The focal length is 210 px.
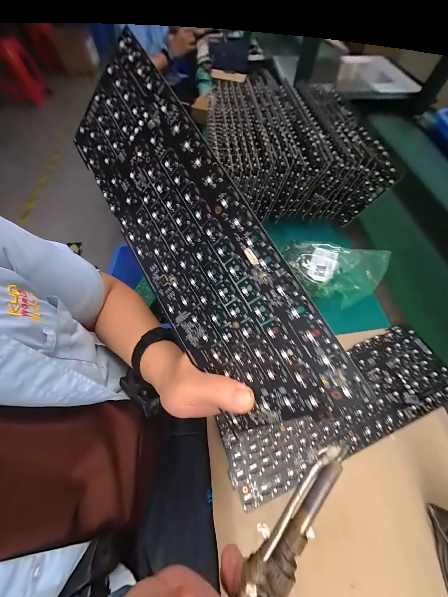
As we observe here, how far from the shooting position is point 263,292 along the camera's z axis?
155 mm

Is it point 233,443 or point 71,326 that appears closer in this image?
point 71,326

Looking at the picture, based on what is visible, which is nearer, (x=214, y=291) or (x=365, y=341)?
(x=214, y=291)

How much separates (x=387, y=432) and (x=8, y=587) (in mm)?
419

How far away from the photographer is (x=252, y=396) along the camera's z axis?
0.17 metres

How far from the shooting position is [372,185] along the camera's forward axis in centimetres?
37.9

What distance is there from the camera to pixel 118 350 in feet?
1.10

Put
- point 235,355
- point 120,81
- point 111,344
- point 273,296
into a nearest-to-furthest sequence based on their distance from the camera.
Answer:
point 273,296 → point 235,355 → point 120,81 → point 111,344

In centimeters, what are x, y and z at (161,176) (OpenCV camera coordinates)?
(-5.7, -11.2, 18.7)

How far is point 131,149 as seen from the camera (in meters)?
0.20

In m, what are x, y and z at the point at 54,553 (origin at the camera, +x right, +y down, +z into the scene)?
(-0.160, 0.241, 0.194)

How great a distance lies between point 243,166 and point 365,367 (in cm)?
40.5

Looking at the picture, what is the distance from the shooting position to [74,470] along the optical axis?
0.727 ft

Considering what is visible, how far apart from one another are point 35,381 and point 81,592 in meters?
0.21

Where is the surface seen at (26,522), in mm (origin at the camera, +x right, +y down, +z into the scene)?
(-173, 196, 180)

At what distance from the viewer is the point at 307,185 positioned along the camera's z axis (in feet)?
1.26

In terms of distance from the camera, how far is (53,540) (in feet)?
0.65

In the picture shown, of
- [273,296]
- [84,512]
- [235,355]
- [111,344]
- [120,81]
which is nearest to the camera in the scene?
[273,296]

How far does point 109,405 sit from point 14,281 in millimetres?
186

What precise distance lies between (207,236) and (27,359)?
0.20 meters

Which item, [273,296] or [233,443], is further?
[233,443]

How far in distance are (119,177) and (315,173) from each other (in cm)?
33.0

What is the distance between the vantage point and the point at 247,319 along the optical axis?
165 millimetres
